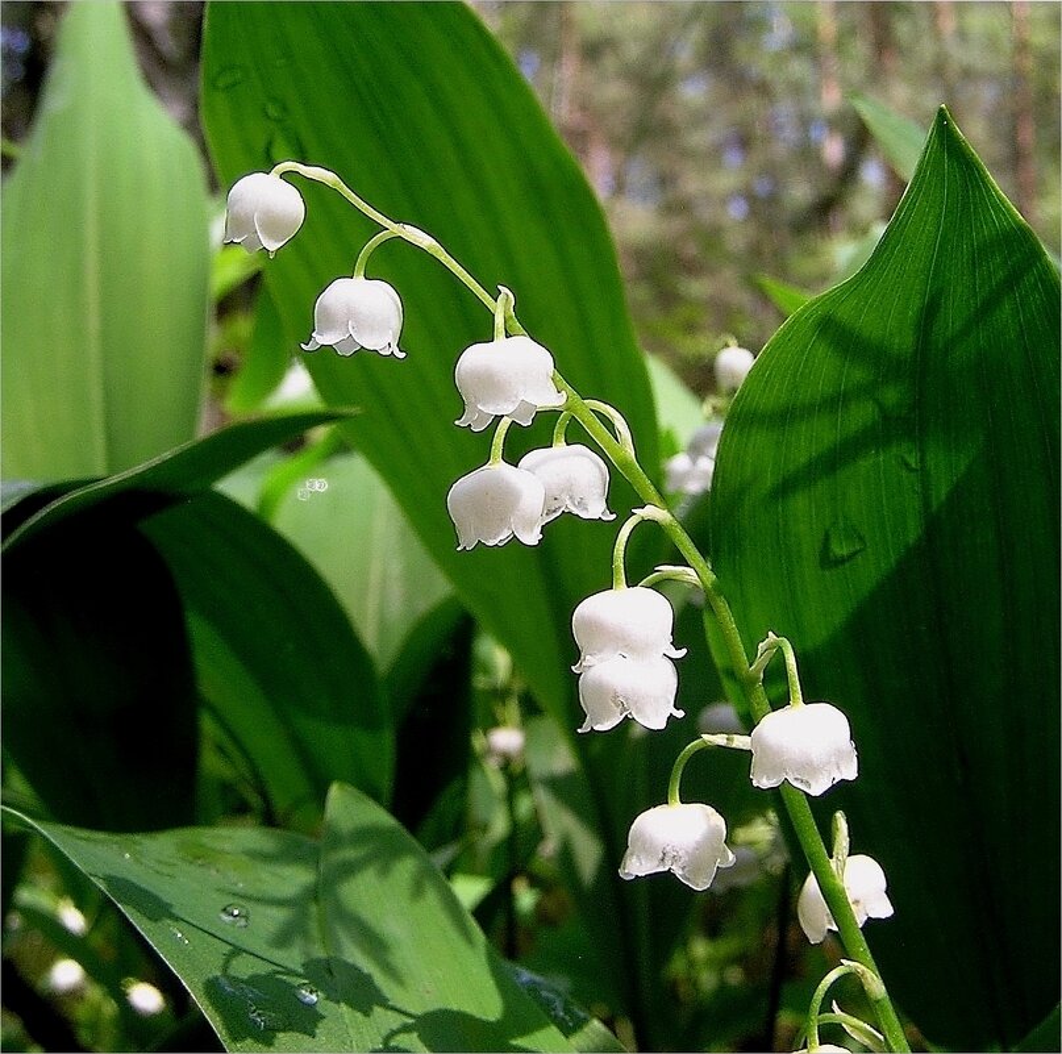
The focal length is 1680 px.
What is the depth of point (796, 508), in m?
0.142
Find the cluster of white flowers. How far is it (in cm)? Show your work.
Position in the image: (607, 613)
Opposite edges: (258, 173), (857, 916)
Span in pixels = sqrt((857 - 258)^2 + (916 - 173)^2) = 954 px
Physical span: about 6.8 cm
Distance from the camera = focal length * physical span / span in pixels = 1680 * 6.8 / 954 = 12.0 cm
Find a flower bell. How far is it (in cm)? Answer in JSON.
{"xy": [678, 844], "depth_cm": 12.4}
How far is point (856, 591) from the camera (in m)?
0.145
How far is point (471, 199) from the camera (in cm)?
17.3
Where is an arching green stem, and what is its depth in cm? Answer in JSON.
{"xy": [623, 549], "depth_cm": 11.8}
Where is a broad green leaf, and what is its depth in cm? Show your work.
Position in the image: (511, 233)
Opposite edges: (337, 4), (637, 1015)
Span in pixels = sqrt((637 - 337)^2 + (1015 - 4)^2) = 1055 px
Physical span: about 10.9 cm
Distance from the camera = focal length * physical span / span in pixels = 1680 * 10.9 / 1055 = 17.4 cm
